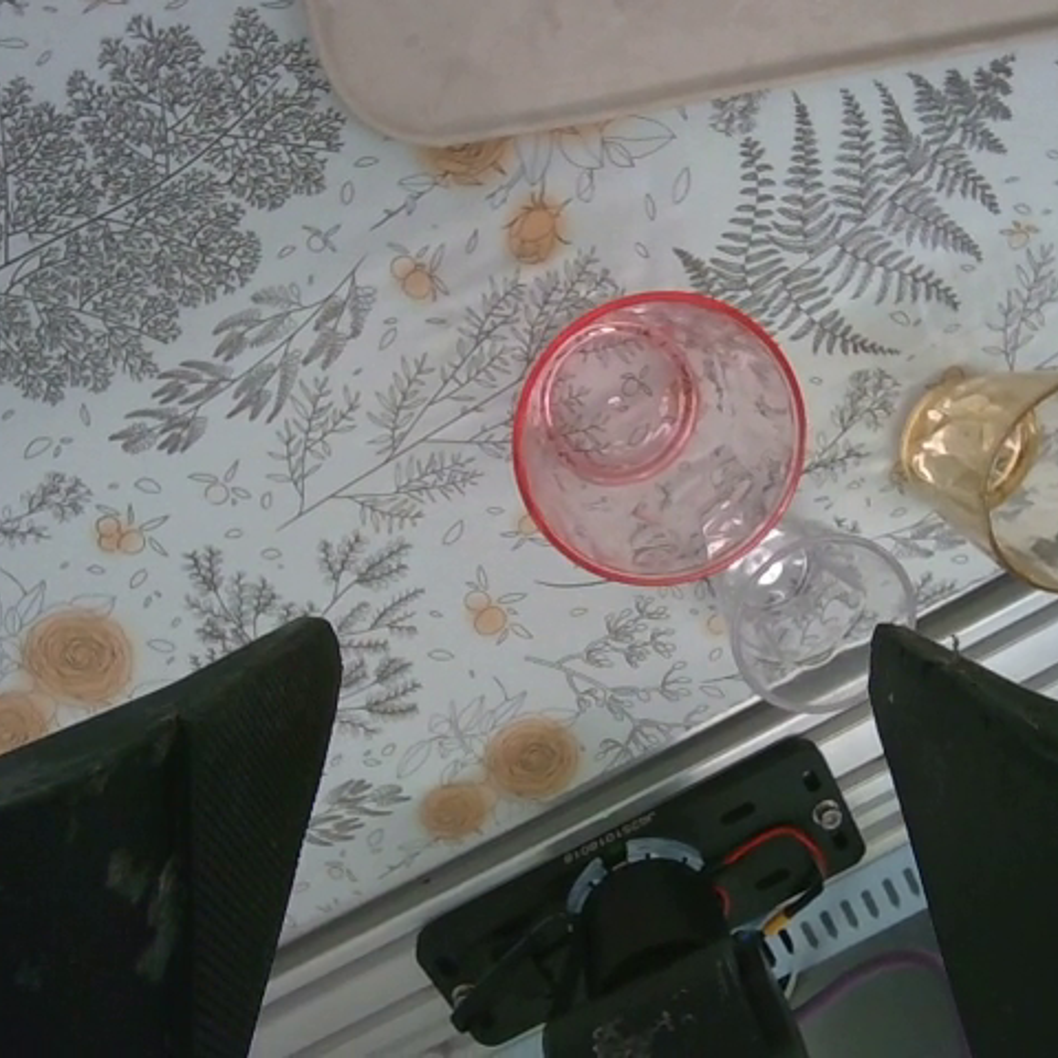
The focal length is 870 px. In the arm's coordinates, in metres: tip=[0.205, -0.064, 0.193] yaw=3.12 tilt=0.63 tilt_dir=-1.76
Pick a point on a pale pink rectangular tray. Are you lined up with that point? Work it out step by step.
Pale pink rectangular tray: at (433, 71)
Going straight down, the gripper lands at: (558, 501)
Error right in the picture ≈ -0.036 m
Error up in the picture ≈ 0.132 m
Picture right, in the arm's axes = (cos(yaw), sin(yaw)) = (cos(3.12), sin(3.12)) = (-1.000, 0.022)
Picture up, in the arm's axes = (-sin(yaw), cos(yaw)) = (-0.022, -1.000)
Move = error right × picture right + error up × picture up = -0.036 × (-1.000, 0.022) + 0.132 × (-0.022, -1.000) = (0.033, -0.133) m
Goal = tip + move = (0.205, -0.064) + (0.033, -0.133) = (0.238, -0.197) m
Distance to move = √(0.033² + (-0.133)²) = 0.137 m
Lined up (within 0.02 m)? 0.137 ≥ 0.02, so no
